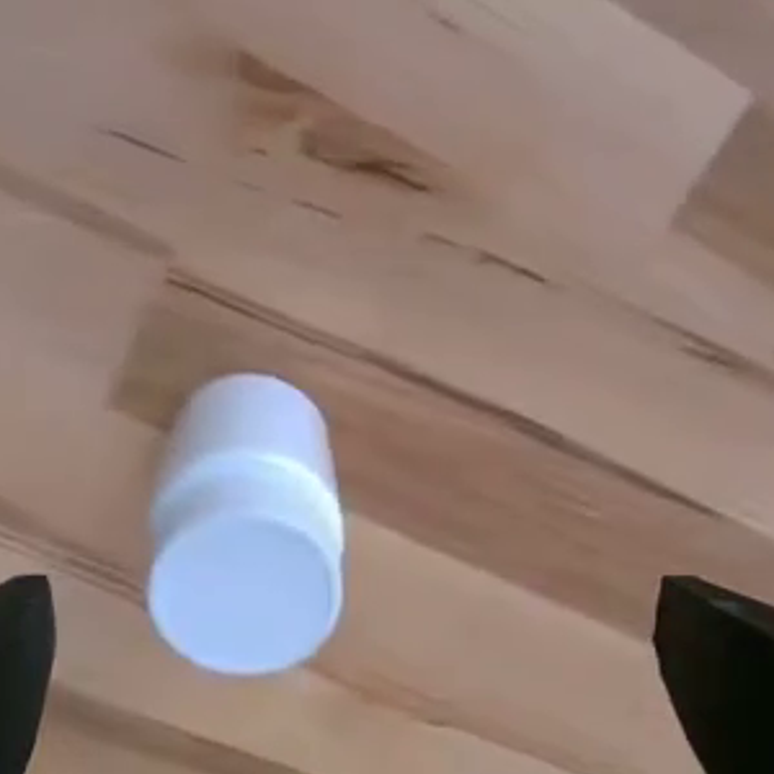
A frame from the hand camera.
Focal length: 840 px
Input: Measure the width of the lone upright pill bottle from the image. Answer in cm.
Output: About 3.7 centimetres.
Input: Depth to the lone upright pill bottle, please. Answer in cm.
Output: About 14.8 centimetres.
